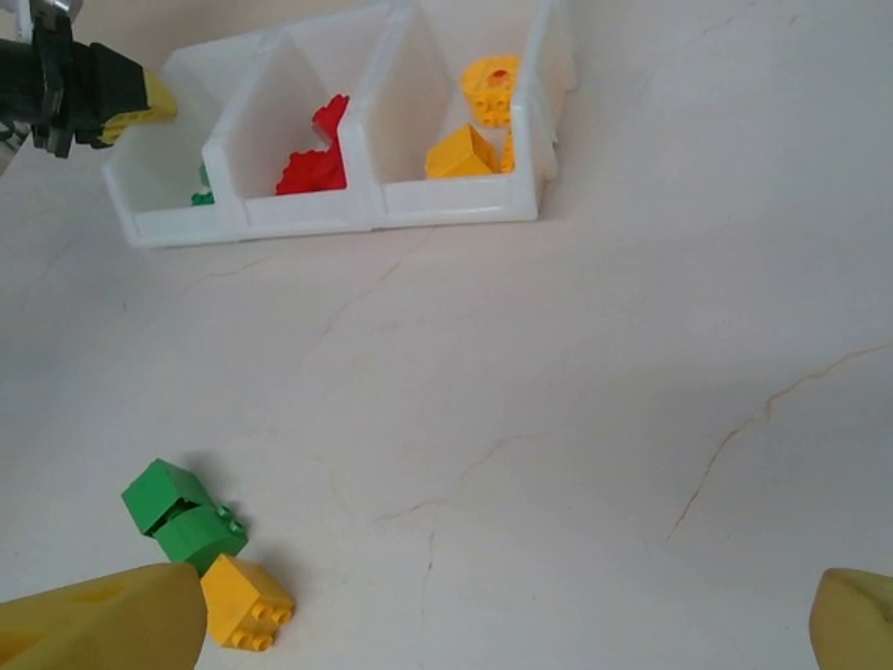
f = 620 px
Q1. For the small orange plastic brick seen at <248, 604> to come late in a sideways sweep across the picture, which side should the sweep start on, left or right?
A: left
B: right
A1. B

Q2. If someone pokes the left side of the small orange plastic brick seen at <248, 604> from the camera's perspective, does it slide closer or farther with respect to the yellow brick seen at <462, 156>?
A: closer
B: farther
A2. A

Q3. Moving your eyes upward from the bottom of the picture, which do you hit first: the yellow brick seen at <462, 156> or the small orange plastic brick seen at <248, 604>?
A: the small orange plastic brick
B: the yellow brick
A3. A

